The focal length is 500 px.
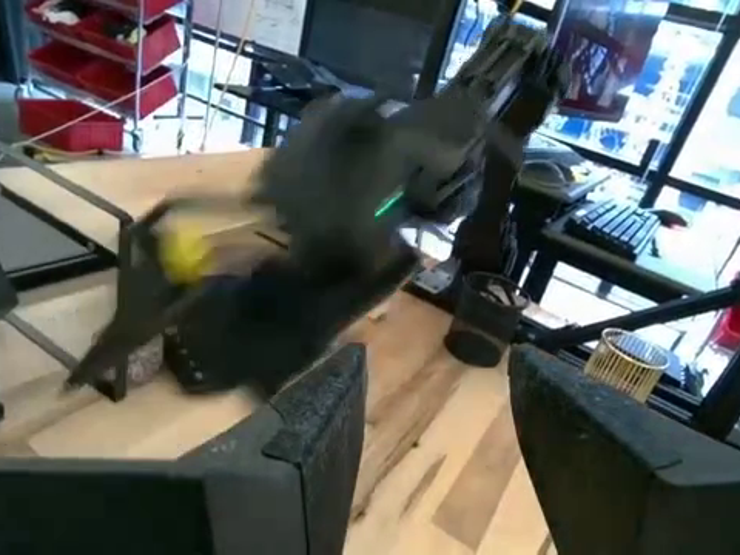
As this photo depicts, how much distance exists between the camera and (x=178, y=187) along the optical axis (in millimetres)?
573

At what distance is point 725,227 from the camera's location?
9.810 ft

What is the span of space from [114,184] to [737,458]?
1.923 feet

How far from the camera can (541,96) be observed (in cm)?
48.3

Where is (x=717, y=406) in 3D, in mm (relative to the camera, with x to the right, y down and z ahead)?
(453, 168, 633)

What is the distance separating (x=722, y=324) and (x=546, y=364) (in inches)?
120.15

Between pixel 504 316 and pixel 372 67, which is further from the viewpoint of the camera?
pixel 372 67

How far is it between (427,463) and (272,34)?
360.9 cm

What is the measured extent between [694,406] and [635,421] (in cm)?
75.9

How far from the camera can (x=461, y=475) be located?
48.8 centimetres

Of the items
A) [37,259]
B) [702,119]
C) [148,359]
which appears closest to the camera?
[148,359]

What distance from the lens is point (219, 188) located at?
60.2cm

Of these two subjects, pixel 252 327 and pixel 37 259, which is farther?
pixel 37 259

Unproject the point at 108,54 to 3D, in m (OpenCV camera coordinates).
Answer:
(-1.776, -1.514, 3.406)

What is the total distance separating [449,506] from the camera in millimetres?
451

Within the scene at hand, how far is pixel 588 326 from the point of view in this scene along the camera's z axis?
69.9 centimetres

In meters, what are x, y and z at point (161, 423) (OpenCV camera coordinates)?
(-0.191, 0.133, 0.456)

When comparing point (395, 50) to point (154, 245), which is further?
point (395, 50)

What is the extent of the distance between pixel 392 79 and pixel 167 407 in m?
3.346

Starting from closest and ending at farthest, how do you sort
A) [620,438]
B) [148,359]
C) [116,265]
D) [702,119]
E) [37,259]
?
1. [620,438]
2. [116,265]
3. [148,359]
4. [37,259]
5. [702,119]

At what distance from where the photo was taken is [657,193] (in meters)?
3.176

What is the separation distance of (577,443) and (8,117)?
4265 mm

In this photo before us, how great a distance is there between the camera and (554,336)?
2.390 ft
